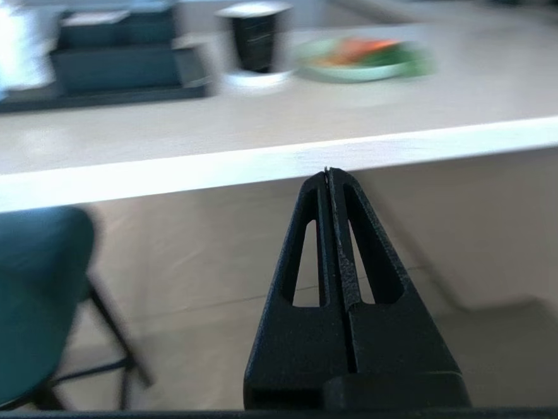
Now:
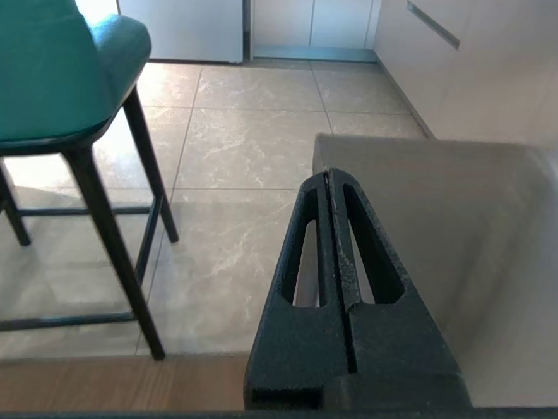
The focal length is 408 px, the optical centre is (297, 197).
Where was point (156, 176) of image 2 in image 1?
[123, 336]
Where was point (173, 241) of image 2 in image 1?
[150, 385]
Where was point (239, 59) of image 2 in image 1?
hidden
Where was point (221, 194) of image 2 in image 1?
[191, 316]
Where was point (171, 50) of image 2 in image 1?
hidden
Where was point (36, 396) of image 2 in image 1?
out of view
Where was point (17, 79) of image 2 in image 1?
out of view
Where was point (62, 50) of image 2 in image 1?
[11, 330]
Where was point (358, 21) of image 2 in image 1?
hidden
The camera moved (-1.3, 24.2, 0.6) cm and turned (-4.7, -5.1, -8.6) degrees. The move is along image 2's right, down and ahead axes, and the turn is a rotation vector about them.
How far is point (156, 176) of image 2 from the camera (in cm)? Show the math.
Same point in image 1: (123, 336)
Lens distortion: small
With the camera's turn undone = (123, 336) rotated by (4.7, 5.1, 8.6) degrees = (152, 272)
Shift in y = 272 − 176 = 96 px
Pixels from centre = 272 − 197 = 75 px
Depth = (focal length × move down − pixels from centre × move ahead) / shift = (408 × 24.2 − 75 × 0.6) / 96 = (9873.6 − 45) / 96 = 9828.6 / 96 = 102.4 cm
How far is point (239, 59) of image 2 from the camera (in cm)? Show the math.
Same point in image 1: hidden, so can't triangulate
Depth ≈ 228.8 cm
